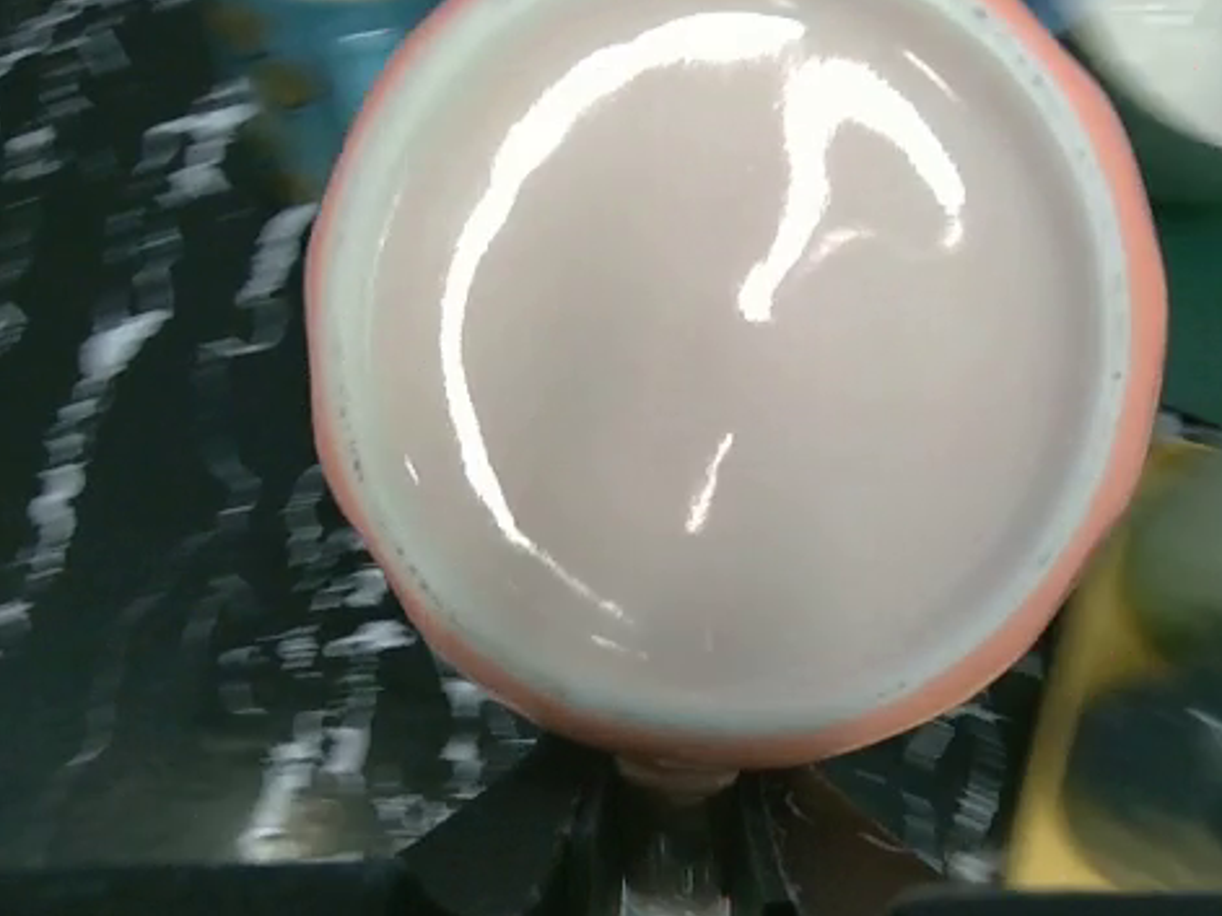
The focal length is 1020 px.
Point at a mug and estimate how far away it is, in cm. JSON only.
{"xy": [738, 307], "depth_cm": 8.7}
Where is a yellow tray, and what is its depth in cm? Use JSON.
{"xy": [1101, 652], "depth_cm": 38.8}
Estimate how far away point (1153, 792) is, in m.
0.308
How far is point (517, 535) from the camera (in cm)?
9.1
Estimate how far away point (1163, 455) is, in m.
0.412
